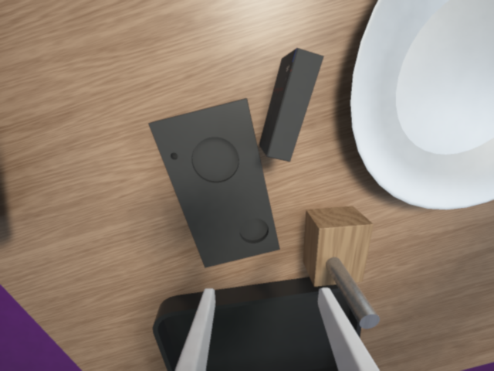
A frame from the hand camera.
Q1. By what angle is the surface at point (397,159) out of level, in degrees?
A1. 24 deg

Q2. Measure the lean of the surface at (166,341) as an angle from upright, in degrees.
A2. 2 deg

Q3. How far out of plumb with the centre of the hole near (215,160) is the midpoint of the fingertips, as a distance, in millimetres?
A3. 67 millimetres

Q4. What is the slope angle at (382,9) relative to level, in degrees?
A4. 23 deg

